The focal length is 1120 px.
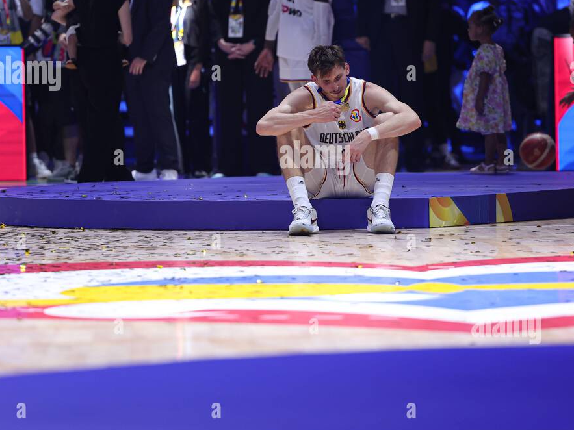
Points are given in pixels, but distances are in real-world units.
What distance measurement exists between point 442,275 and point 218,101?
543 centimetres

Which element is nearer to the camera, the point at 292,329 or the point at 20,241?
the point at 292,329

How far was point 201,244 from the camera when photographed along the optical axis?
5564 millimetres

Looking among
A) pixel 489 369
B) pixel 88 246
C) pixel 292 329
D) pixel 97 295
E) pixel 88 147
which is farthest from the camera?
pixel 88 147

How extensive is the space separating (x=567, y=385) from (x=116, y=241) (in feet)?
11.6

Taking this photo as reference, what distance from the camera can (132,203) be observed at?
6.28m

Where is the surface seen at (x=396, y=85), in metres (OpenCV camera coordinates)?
(0.91, -1.08, 9.35)

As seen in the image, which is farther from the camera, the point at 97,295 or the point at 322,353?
the point at 97,295

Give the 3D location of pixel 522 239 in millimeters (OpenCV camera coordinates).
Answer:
(1164, 121, 5544)

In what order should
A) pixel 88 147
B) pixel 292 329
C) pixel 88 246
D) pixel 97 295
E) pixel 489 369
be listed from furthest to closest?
1. pixel 88 147
2. pixel 88 246
3. pixel 97 295
4. pixel 292 329
5. pixel 489 369

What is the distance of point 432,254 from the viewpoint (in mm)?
4999

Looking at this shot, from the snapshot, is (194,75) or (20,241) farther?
(194,75)

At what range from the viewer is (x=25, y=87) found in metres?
9.73

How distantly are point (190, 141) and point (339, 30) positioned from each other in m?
1.61

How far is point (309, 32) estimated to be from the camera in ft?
28.5

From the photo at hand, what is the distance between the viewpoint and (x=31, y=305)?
3786mm

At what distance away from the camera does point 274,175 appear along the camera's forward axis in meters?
9.65

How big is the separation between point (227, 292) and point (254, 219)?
215 cm

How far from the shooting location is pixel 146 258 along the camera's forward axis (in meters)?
5.05

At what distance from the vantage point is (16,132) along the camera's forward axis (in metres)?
9.76

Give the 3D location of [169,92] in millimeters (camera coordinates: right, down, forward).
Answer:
(-978, -1025, 9411)

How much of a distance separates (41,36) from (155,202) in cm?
398

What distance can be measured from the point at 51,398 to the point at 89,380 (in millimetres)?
169
